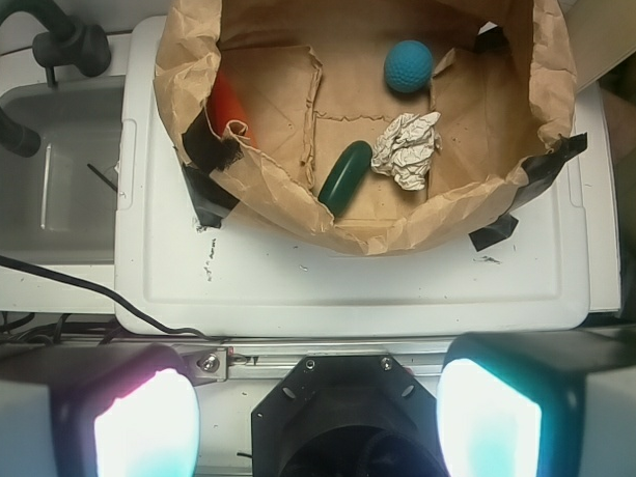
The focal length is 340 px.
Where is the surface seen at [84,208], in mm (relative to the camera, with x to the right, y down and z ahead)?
(-254, -33, 353)

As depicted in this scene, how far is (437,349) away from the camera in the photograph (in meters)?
0.28

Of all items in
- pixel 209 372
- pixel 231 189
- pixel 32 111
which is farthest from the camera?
pixel 32 111

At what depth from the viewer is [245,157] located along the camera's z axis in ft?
0.57

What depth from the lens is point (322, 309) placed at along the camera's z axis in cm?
28.4

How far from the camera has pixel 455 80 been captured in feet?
0.99

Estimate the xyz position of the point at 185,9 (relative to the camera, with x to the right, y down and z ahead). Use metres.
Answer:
(-0.078, -0.135, 0.192)

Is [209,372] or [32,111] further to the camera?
[32,111]

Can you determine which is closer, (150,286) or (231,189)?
(231,189)

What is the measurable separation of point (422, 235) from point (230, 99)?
0.20m

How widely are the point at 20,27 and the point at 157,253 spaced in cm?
28.5

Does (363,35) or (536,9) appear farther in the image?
(363,35)

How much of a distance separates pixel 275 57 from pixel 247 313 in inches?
8.82

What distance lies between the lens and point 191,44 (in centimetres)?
19.4

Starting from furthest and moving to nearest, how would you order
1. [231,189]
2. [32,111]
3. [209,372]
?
[32,111] → [209,372] → [231,189]

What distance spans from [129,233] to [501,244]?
1.061 ft

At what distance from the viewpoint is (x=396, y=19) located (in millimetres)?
297

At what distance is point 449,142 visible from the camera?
303 mm

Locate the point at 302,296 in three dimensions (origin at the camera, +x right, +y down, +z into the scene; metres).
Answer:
(-0.013, 0.048, 0.285)

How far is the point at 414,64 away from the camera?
0.898ft

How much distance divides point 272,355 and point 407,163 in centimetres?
18.8

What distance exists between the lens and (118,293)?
28.2cm

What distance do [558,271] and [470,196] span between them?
7.06 inches
